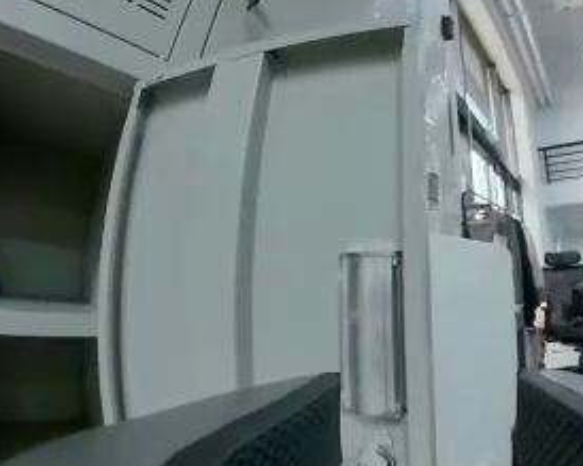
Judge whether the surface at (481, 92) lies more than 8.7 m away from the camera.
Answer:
no
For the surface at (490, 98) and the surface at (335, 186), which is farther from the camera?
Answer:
the surface at (490, 98)
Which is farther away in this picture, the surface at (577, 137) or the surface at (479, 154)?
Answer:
the surface at (577, 137)
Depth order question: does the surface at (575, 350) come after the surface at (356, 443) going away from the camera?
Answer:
yes
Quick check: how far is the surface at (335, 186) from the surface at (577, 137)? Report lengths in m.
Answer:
6.48 m
